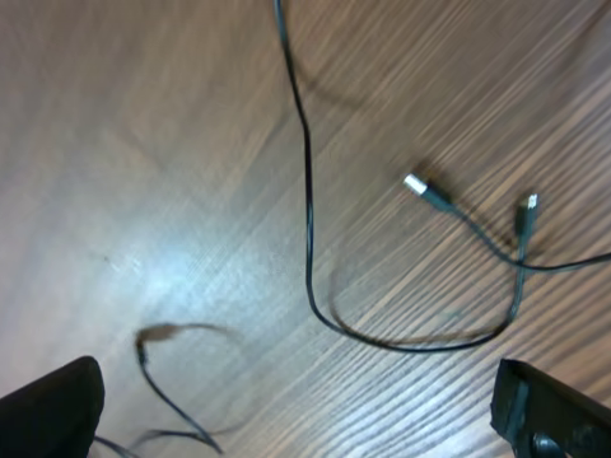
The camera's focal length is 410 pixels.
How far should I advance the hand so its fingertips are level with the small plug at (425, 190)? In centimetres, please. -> Roughly 15.3 cm.
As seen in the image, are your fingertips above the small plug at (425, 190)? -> No.
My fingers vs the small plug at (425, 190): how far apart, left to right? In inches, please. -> It's 2.7 in to the right.
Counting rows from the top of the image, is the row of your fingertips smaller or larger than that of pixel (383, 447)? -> The row number is smaller for the fingertips.
